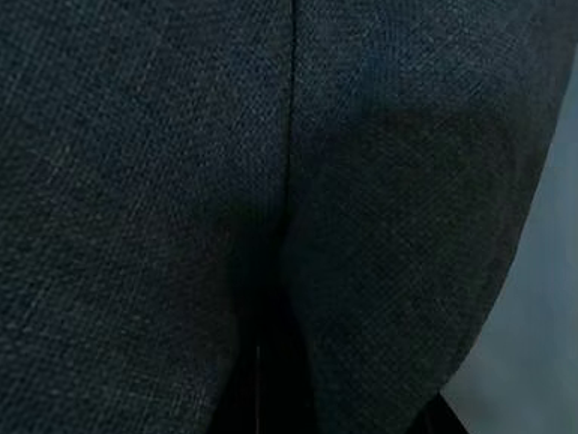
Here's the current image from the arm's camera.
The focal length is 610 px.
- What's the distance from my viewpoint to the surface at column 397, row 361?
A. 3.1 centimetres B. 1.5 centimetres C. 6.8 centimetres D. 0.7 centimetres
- C
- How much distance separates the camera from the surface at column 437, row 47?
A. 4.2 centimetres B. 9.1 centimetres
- B
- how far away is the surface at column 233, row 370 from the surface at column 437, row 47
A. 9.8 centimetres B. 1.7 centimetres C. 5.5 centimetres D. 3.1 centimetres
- C
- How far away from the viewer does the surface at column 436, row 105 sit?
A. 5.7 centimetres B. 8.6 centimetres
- B
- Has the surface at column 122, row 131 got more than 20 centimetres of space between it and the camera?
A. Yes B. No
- B
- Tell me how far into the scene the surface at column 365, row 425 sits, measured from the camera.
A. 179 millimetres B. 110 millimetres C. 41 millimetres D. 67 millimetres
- D
